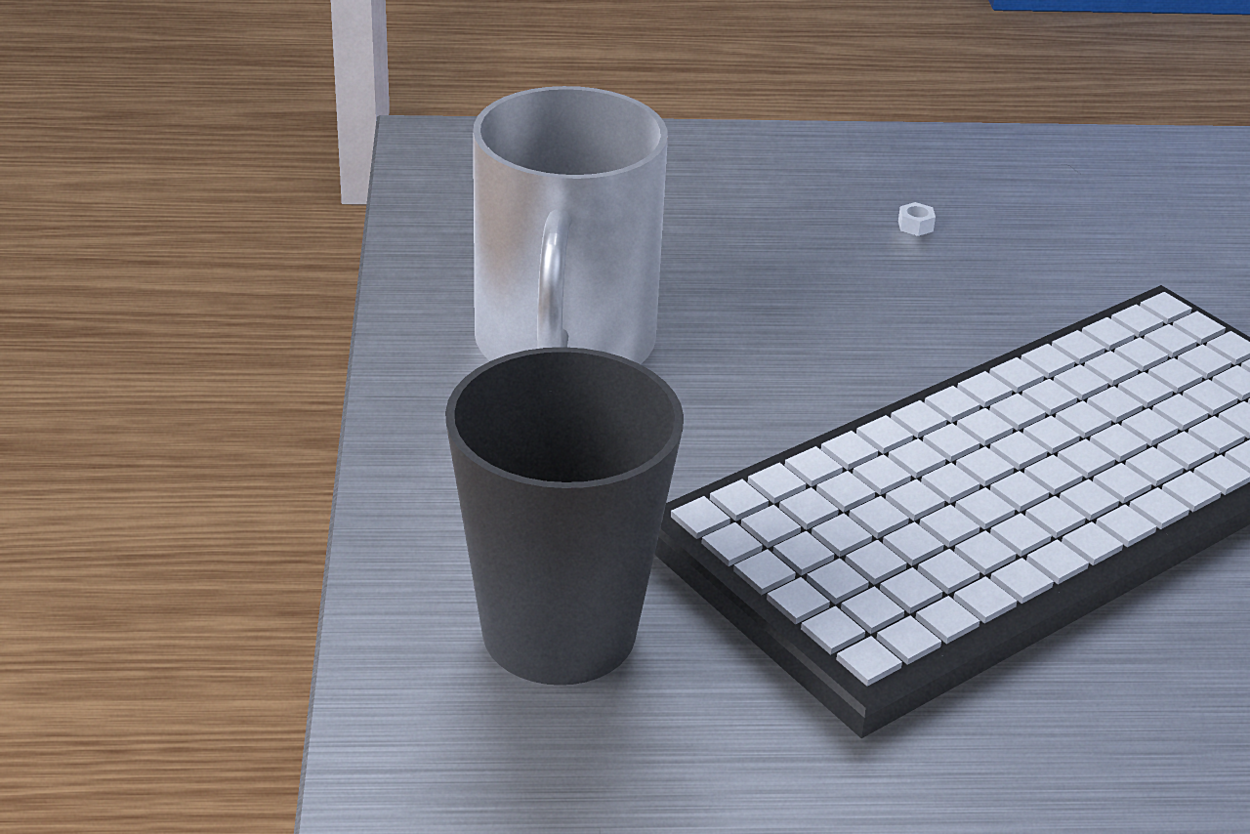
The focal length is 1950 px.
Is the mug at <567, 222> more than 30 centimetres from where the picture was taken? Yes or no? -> yes
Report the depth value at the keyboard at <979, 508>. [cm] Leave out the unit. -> 75
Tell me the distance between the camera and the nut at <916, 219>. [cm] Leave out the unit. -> 94
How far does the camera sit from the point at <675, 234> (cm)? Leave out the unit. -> 94
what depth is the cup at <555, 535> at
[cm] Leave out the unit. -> 63
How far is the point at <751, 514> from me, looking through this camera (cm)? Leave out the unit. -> 75
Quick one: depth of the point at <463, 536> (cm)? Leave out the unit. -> 75
